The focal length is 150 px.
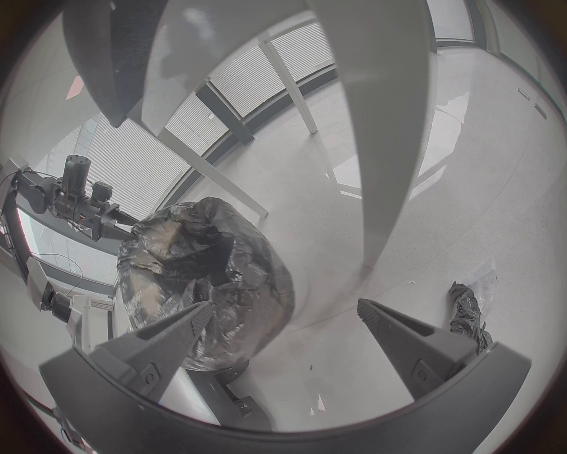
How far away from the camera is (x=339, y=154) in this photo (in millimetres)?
422

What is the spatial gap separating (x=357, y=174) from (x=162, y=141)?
450mm

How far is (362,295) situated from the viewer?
27.9 centimetres

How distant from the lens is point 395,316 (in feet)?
0.20

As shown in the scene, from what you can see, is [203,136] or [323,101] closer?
[323,101]

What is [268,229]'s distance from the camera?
45.2 cm

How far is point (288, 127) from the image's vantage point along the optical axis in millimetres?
598

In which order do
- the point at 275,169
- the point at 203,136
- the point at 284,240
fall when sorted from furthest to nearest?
the point at 203,136 → the point at 275,169 → the point at 284,240

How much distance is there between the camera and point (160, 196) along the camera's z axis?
0.92 meters

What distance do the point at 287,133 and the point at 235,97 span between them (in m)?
0.39

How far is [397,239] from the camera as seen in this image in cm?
27.8

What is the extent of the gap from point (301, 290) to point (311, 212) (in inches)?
7.94

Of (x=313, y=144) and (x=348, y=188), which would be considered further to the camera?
(x=313, y=144)

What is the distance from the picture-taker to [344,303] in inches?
11.40

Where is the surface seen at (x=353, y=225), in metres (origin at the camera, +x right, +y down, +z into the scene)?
(0.165, -0.005, 0.337)

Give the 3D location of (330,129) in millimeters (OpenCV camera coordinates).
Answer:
(171, -353, 479)

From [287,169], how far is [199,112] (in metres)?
0.62

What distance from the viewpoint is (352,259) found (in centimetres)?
31.3

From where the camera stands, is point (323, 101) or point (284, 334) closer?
point (284, 334)

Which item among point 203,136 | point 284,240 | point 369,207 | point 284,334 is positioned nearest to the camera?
point 369,207

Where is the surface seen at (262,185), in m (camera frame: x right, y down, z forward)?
(-0.072, -0.153, 0.539)

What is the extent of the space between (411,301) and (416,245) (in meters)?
0.11

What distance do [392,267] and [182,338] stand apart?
0.34 meters
